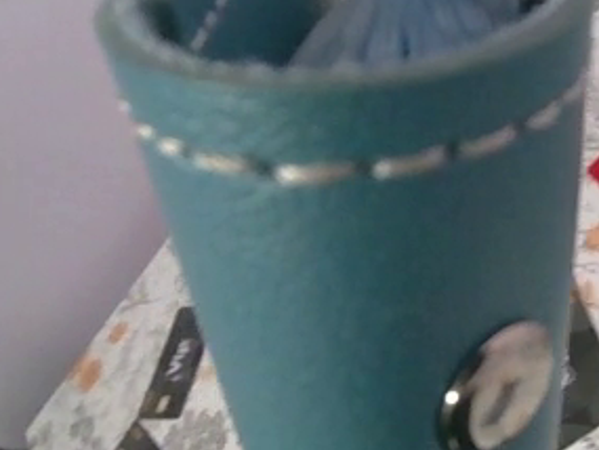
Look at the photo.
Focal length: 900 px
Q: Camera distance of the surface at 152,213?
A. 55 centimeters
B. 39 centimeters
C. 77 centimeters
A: C
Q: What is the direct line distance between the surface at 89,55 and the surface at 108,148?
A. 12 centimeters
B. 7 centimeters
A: B
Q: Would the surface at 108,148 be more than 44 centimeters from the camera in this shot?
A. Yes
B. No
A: A
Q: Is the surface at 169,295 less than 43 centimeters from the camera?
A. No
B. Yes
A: A
